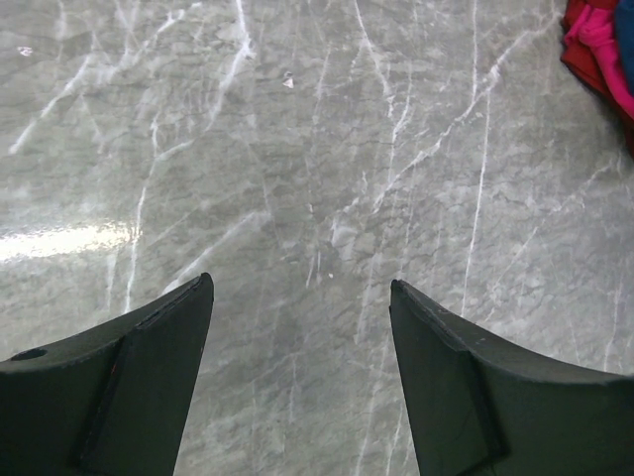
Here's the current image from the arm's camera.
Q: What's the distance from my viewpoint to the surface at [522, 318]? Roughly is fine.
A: Approximately 15 inches
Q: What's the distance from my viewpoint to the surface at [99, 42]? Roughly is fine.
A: Approximately 10 inches
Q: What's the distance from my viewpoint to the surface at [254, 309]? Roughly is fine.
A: Approximately 11 inches
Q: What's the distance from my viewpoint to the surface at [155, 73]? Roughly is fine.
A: Approximately 11 inches
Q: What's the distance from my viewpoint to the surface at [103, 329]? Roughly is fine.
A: Approximately 4 inches
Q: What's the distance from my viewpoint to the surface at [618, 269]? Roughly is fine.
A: Approximately 18 inches
